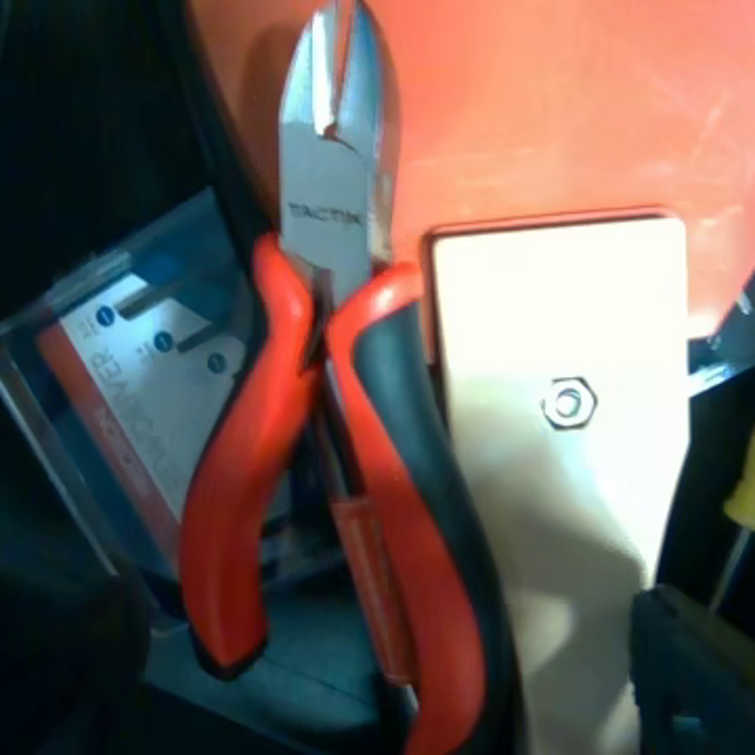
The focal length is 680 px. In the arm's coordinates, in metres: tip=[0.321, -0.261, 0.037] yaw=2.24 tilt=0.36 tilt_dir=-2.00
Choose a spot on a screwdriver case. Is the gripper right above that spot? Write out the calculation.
Screwdriver case: pixel (116, 363)
Where the gripper would land: (386, 618)
Error right in the image: about -0.064 m
Error up in the image: about 0.029 m
Image right, in the arm's axes = (cos(yaw), sin(yaw)) = (cos(2.24), sin(2.24)) = (-0.620, 0.784)
Image up, in the arm's axes = (-sin(yaw), cos(yaw)) = (-0.784, -0.620)
Move = error right * image right + error up * image up = -0.064 * (-0.620, 0.784) + 0.029 * (-0.784, -0.620) = (0.017, -0.068) m
Target = tip + move = (0.321, -0.261) + (0.017, -0.068) = (0.338, -0.329) m
Length of the move = sqrt(0.017^2 + (-0.068)^2) = 0.070 m
Lined up (within 0.02 m)? 0.070 >= 0.02, so no
